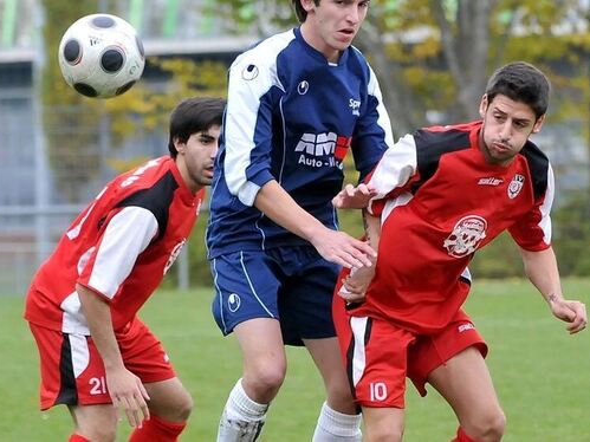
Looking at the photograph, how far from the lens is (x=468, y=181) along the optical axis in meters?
10.0

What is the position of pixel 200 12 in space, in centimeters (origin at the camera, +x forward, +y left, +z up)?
(4510, 153, 338)

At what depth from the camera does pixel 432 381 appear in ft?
34.0

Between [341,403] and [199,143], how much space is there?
1.17m

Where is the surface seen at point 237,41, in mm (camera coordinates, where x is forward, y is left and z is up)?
(59259, 1234, 3816)

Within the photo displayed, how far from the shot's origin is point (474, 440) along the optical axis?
10.1m

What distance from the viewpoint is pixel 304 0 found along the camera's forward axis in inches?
404

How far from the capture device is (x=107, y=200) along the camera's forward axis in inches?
416

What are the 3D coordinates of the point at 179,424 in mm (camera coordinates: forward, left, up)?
(11331, 472, -831)

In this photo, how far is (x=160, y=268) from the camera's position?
35.6ft

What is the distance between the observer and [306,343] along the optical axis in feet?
35.8

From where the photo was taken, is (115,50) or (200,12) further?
(200,12)

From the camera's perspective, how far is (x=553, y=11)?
1680 inches

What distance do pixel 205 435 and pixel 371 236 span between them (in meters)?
4.71

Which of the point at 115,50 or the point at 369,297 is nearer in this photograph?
the point at 369,297

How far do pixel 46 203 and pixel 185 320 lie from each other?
1488cm

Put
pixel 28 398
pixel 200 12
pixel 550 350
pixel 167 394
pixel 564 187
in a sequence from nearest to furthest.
pixel 167 394
pixel 28 398
pixel 550 350
pixel 564 187
pixel 200 12

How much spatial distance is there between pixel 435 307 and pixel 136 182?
1.25 meters

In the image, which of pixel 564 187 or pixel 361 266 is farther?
pixel 564 187

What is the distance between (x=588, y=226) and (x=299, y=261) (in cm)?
2679

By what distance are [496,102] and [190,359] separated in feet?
36.4

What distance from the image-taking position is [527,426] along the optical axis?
1477 centimetres

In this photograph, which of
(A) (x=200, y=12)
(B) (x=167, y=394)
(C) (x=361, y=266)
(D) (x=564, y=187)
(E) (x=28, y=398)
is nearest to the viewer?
(C) (x=361, y=266)
